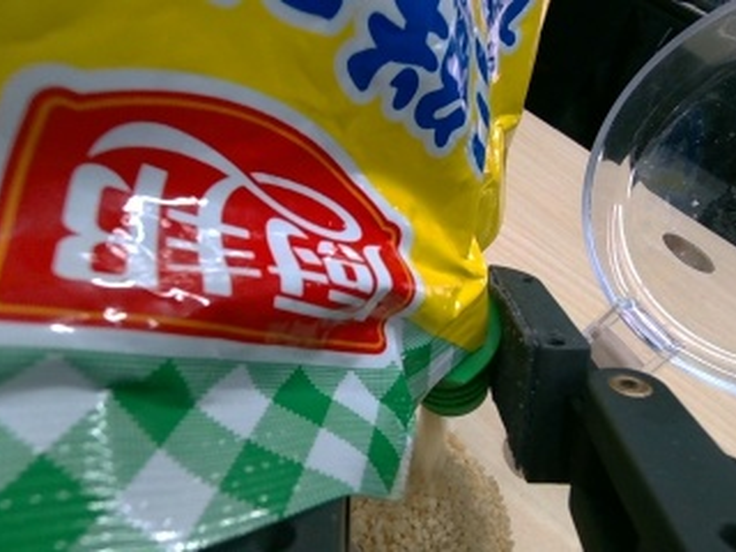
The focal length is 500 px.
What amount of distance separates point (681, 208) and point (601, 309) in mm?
208

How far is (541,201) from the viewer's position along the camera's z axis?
1.276ft

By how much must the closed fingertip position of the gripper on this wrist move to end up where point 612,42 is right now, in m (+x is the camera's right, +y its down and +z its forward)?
(0.823, -0.806, 1.543)

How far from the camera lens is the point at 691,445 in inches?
2.30

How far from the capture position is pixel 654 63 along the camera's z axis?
105 mm

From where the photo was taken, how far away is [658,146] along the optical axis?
115 millimetres

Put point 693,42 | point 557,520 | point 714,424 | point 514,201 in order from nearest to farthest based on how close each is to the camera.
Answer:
point 693,42, point 557,520, point 714,424, point 514,201

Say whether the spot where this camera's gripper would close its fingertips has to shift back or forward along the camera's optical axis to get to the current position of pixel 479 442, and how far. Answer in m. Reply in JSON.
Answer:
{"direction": "forward", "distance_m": 0.096}

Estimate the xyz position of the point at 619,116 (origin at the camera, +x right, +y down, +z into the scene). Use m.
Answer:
(0.058, -0.037, 0.112)

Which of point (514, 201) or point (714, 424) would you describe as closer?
point (714, 424)

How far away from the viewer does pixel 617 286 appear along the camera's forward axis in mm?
116

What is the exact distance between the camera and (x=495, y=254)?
31.4 centimetres

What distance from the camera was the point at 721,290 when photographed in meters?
0.109

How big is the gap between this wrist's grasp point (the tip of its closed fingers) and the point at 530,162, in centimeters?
36.9

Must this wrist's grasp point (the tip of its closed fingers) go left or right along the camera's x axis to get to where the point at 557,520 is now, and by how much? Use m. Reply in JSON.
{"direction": "right", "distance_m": 0.060}

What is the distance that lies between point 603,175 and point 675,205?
19 mm

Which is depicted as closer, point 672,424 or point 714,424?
point 672,424

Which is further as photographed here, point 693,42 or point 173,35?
point 693,42

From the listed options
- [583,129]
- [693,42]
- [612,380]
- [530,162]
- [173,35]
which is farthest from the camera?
[583,129]

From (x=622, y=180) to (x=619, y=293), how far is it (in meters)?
0.028

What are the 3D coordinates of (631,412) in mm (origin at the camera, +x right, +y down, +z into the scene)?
(35, 18, 65)

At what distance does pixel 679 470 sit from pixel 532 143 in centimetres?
46.0

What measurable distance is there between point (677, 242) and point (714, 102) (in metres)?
0.032

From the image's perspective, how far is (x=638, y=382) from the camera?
73mm

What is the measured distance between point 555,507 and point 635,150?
0.148 meters

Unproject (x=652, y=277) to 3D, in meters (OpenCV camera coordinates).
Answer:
(0.069, 0.000, 0.117)

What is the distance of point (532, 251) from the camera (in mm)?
330
